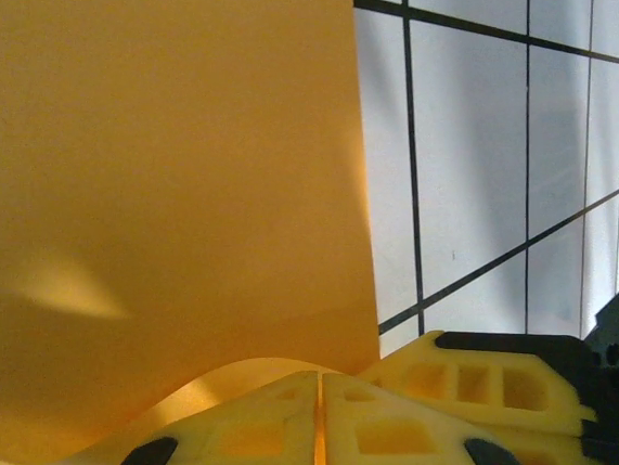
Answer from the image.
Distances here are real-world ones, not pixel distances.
The estimated distance from the spot at pixel <309, 156> to the spot at pixel <21, 345> is 0.075 m.
The camera is separated from the spot at pixel <5, 359> by 0.071 m.
Between the spot at pixel <5, 359> and the spot at pixel <44, 418>, the distance is 0.013 m.
Relative to the camera, the spot at pixel <210, 305> sits at a depth of 0.097 m.
The distance from the camera to the spot at pixel <44, 418> is 0.075 m.
